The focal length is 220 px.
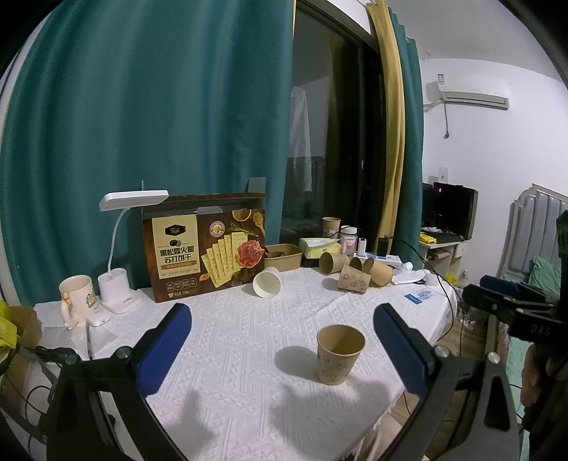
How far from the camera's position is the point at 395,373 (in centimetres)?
29.3

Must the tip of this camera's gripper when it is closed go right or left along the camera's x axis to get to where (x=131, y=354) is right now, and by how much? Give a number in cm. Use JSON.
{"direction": "left", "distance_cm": 5.8}

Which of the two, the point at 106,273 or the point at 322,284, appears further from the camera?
the point at 322,284

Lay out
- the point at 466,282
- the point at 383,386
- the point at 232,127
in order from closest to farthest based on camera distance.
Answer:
the point at 383,386 → the point at 232,127 → the point at 466,282

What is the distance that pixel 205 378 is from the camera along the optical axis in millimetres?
284

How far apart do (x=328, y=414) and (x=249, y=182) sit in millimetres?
640

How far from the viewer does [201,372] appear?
29.7cm

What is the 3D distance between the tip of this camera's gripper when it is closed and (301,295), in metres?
0.46

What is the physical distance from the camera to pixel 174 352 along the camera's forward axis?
3.36 inches

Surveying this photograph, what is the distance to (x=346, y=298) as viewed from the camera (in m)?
0.55

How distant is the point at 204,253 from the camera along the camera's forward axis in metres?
0.52

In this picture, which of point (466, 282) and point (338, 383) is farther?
point (466, 282)

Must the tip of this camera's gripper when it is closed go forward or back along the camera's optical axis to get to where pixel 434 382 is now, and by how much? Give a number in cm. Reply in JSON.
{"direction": "back", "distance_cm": 8.2}

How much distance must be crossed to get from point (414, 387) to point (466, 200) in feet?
6.60

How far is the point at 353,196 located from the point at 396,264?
0.70m

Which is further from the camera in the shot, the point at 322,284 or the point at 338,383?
the point at 322,284

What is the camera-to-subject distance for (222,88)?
52.8 cm

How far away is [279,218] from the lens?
0.76 metres

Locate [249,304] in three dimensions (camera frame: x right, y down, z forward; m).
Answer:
(-0.078, 0.155, 0.518)

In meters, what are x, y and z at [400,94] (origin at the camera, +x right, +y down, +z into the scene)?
(0.699, -0.865, 0.914)

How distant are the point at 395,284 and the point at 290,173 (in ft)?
4.10

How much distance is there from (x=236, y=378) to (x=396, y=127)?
51.15 inches

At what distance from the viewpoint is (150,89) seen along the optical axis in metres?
0.39

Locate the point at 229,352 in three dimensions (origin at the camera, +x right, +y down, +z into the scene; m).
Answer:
(-0.095, 0.201, 0.352)

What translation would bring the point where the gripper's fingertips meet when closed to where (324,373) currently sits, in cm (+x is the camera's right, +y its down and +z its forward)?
(6.5, 16.5, 15.2)

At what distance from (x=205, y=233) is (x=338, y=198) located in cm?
109.3

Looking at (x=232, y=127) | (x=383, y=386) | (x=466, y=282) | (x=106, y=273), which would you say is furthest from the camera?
(x=466, y=282)
